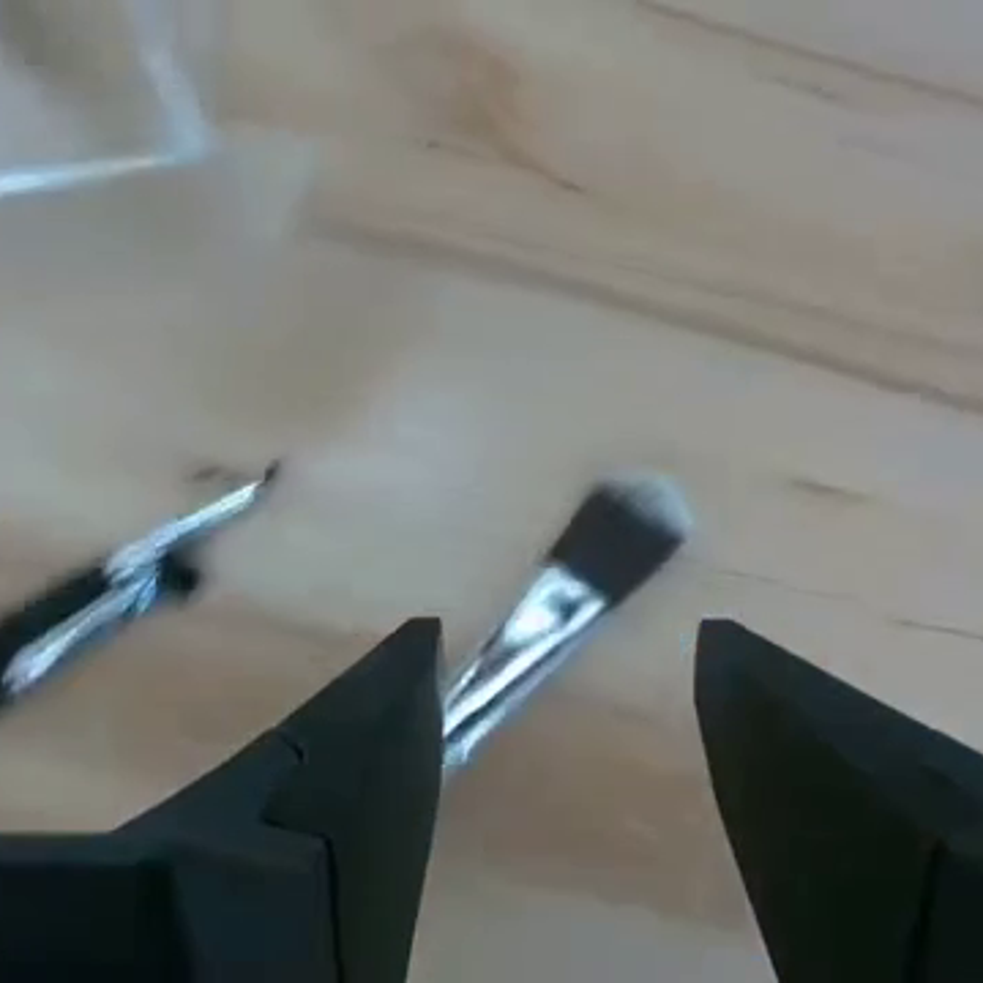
- Camera distance of the silver-ferruled brush at (566, 596)?
A. 6.9cm
B. 17.1cm
C. 10.9cm
- B.
